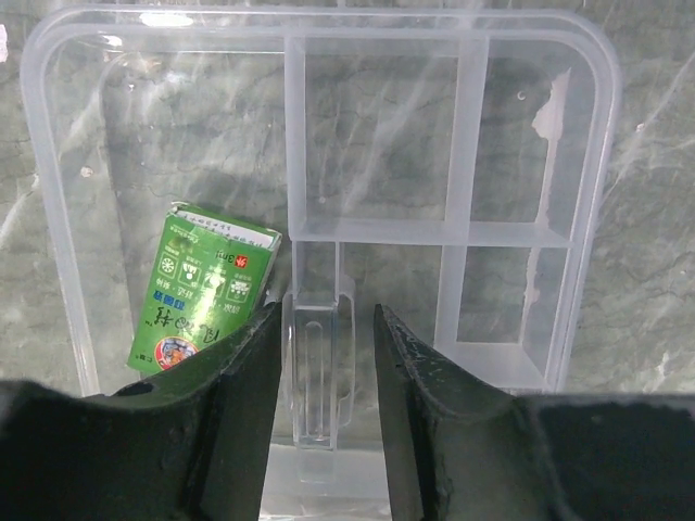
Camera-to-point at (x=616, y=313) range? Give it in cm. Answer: Approximately 15.1 cm.
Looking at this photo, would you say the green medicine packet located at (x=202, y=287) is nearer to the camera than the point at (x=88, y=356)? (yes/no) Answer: yes
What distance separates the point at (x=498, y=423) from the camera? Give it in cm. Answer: 3.2 cm or so.
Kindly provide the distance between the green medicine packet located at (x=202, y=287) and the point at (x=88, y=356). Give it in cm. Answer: 6.7 cm
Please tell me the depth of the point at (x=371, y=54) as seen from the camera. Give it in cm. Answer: About 13.0 cm.
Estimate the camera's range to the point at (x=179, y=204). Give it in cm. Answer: I'd estimate 14.2 cm.
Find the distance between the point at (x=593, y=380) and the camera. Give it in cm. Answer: Looks like 15.9 cm.
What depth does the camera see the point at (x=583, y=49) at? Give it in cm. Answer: Close to 12.7 cm.
